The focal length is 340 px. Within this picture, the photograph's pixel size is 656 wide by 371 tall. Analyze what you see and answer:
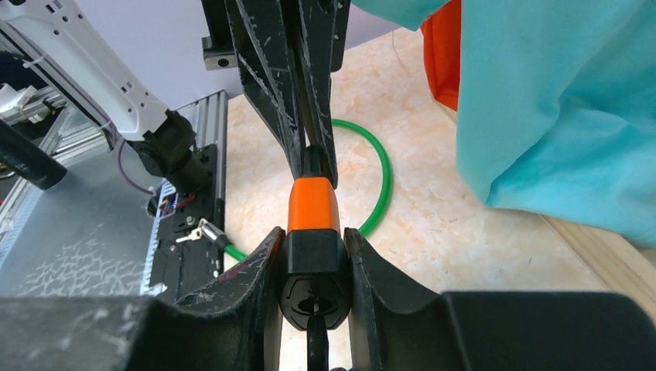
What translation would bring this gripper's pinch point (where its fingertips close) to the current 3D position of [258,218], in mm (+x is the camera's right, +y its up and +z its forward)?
(-102, -26, 363)

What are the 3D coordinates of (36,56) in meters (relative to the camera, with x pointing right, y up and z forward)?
(-0.588, 0.264, 0.667)

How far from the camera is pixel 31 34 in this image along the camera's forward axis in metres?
0.370

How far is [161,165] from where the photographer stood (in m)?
0.505

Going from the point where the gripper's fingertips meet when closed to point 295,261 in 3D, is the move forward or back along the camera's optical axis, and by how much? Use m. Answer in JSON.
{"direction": "back", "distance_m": 0.043}

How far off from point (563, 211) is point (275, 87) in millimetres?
300

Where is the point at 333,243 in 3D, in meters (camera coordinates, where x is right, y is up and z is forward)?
(0.002, -0.018, 0.112)

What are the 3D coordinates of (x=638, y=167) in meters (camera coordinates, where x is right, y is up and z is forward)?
(0.286, 0.019, 0.305)

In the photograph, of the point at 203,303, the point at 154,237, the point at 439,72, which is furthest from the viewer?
the point at 154,237

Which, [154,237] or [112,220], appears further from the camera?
[112,220]

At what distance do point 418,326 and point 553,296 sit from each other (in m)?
0.017

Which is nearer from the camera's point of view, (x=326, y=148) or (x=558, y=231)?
(x=326, y=148)

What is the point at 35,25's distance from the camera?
362mm

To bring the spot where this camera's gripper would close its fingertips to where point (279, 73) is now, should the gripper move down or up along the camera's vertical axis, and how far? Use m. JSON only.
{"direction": "up", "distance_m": 0.069}

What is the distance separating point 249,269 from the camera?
3.73 inches

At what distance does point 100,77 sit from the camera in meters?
0.416

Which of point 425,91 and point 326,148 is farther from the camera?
point 425,91

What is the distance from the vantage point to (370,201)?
463 millimetres

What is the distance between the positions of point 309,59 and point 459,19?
0.287 m

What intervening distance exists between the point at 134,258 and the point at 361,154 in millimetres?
400

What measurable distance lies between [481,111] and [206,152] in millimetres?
530

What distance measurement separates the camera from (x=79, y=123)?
3.179ft

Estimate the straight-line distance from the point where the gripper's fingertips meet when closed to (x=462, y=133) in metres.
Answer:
0.190

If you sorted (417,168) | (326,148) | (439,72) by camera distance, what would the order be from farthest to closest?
1. (417,168)
2. (439,72)
3. (326,148)

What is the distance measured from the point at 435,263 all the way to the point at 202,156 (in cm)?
46.8

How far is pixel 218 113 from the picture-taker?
751mm

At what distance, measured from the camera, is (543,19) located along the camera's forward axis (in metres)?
0.229
